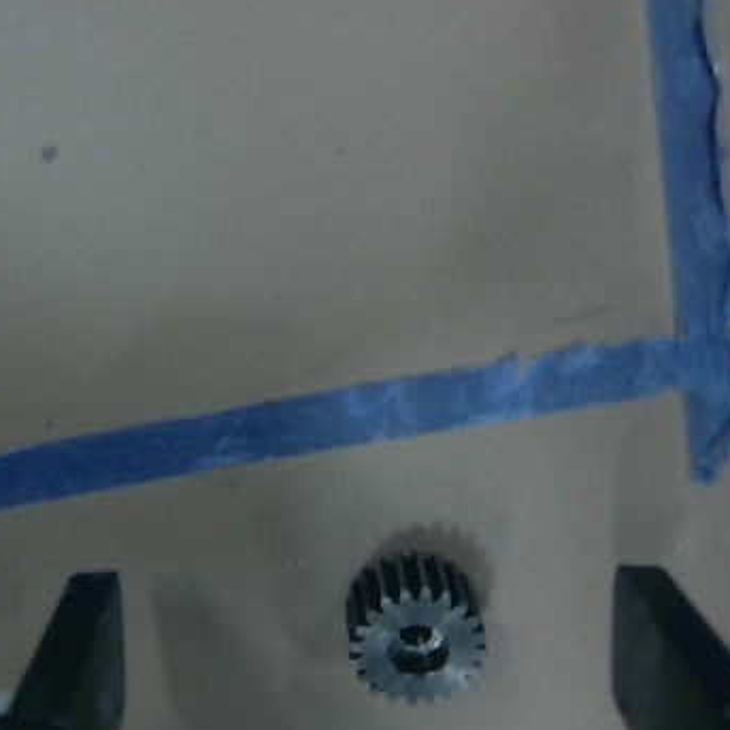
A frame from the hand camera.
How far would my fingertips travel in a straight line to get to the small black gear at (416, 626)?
0.9cm

